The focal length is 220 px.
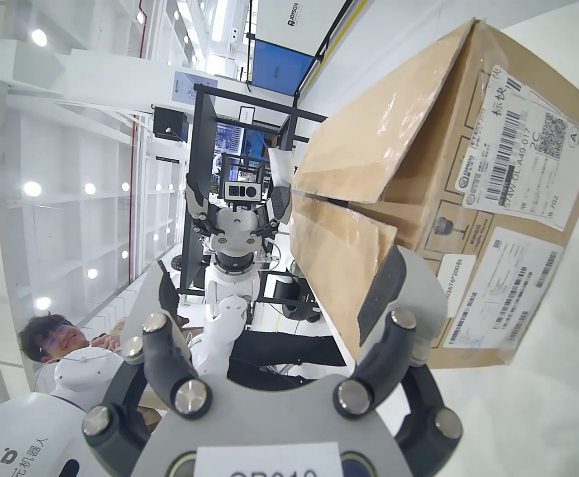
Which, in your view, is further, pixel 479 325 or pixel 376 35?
pixel 376 35

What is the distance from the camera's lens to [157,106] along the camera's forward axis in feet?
10.170

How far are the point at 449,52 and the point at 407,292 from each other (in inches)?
5.63

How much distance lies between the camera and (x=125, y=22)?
3213 millimetres

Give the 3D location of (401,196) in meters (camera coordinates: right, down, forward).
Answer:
(0.084, -0.028, 0.157)

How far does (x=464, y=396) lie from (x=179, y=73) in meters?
4.138

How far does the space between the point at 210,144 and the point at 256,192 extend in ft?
2.241

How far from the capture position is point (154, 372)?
6.2cm

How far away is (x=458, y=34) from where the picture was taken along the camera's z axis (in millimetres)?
111

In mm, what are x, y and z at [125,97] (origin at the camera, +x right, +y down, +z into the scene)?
(-2295, -1984, 2964)

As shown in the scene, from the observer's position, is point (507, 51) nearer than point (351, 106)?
Yes

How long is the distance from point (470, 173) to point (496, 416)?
0.795ft

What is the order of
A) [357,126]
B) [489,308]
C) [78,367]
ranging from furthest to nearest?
[78,367]
[357,126]
[489,308]

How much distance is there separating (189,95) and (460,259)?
3.973 m

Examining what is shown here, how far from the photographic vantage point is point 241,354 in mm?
858

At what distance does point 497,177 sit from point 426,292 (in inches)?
4.77

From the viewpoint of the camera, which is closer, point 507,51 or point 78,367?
point 507,51

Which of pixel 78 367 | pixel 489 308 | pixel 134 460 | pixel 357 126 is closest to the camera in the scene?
pixel 134 460

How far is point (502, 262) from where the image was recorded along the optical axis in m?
0.155

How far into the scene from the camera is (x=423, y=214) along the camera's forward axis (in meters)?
0.136

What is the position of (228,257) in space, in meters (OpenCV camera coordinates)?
(-0.088, 0.035, 0.332)

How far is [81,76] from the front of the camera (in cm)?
272.7

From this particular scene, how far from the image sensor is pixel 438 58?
124 mm
